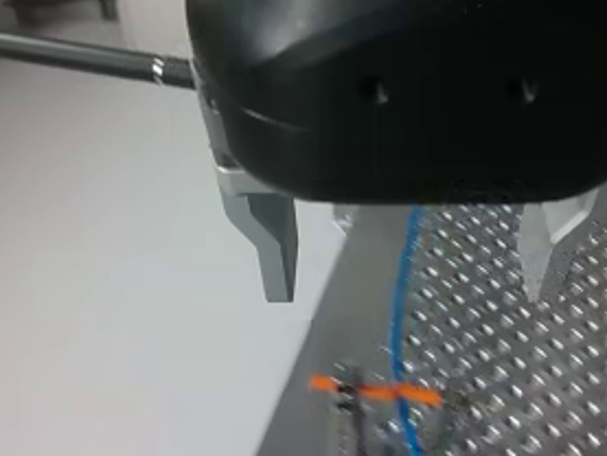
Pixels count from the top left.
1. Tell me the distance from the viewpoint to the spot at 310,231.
50.6 centimetres.
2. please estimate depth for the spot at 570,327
38.1 centimetres.
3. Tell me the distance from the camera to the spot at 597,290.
40.3 centimetres.
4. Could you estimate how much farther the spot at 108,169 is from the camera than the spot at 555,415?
24.6 centimetres.
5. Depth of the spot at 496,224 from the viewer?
45.4 centimetres.
